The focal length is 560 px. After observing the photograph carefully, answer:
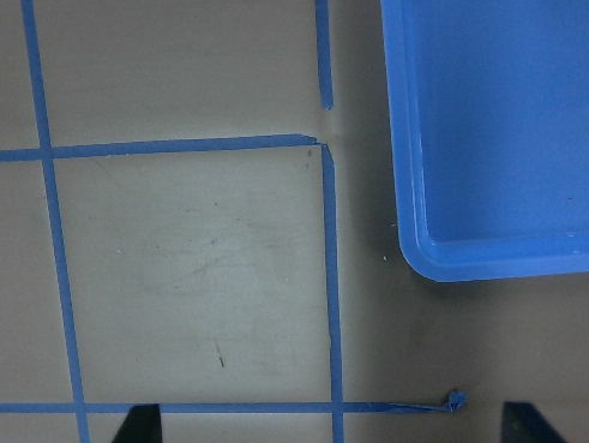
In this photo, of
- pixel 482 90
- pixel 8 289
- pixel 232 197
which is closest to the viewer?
pixel 482 90

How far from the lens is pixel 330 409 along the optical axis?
50.4cm

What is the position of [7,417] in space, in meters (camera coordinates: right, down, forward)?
(-0.275, 0.187, 0.534)

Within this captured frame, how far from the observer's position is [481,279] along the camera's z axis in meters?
0.43

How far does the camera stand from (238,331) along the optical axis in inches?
19.53

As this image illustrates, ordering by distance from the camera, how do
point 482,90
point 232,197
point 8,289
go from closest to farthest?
1. point 482,90
2. point 232,197
3. point 8,289

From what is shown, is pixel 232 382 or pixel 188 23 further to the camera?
pixel 232 382

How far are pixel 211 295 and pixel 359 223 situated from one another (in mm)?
144

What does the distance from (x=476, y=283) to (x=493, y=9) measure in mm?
219

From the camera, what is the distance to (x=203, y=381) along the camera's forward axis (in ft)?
1.67

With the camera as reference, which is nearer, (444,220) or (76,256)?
(444,220)

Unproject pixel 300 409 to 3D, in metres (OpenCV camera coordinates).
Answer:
(0.005, 0.170, 0.507)

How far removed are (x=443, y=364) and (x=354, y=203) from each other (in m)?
0.16

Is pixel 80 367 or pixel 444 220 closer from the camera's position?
pixel 444 220

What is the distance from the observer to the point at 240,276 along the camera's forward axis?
0.48m

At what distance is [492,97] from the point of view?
0.43 m

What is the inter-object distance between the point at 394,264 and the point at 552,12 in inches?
9.06

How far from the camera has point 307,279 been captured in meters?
0.48

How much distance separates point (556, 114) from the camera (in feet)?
1.42

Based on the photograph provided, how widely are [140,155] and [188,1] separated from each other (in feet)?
0.43

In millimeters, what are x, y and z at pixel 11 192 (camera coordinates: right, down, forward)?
(-248, -25, 486)

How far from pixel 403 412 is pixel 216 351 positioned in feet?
0.57

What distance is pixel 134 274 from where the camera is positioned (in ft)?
1.62
